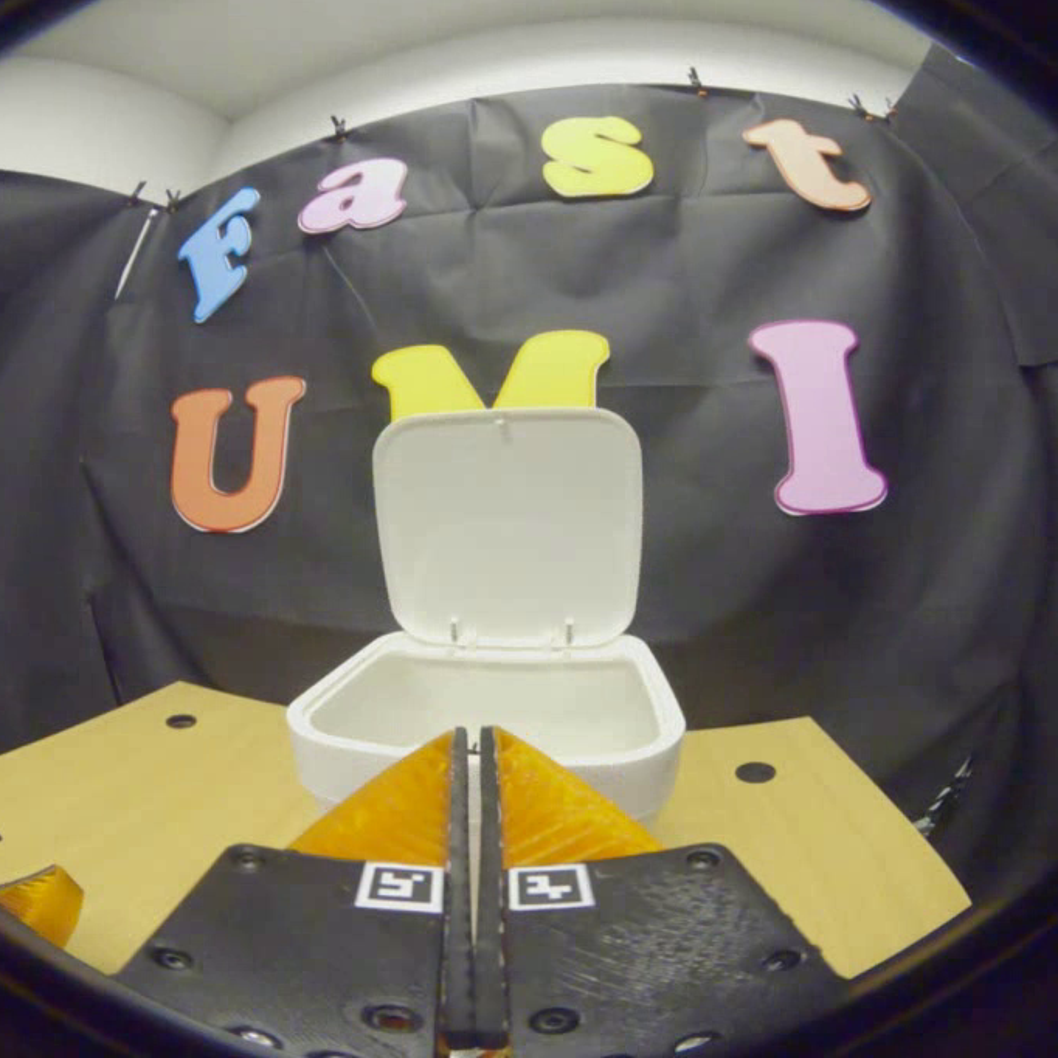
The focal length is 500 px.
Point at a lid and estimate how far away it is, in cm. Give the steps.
Location: (508, 486)
Endpoints: (378, 532), (641, 525)
Size in pixels = sqrt((641 - 378)^2 + (532 - 525)^2) = 263 px
True size: about 19.6 cm
Depth = focal length * true size / size in pixels = 500 * 19.6 / 263 = 37.3 cm
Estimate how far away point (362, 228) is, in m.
0.746
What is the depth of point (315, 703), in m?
0.259
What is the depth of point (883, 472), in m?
0.515
